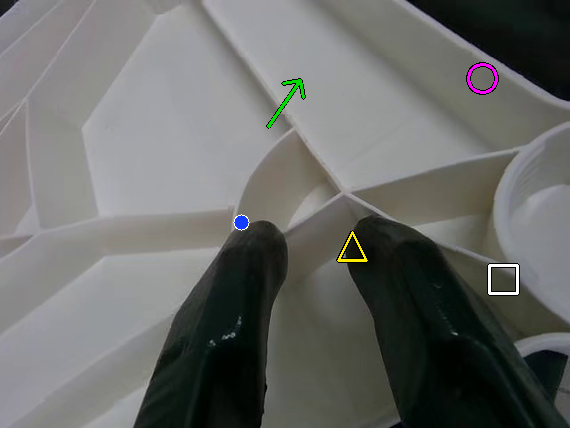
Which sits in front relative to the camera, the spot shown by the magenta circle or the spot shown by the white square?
the spot shown by the white square
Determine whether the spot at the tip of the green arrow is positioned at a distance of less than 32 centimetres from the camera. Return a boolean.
true
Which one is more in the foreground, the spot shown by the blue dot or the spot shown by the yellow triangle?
the spot shown by the yellow triangle
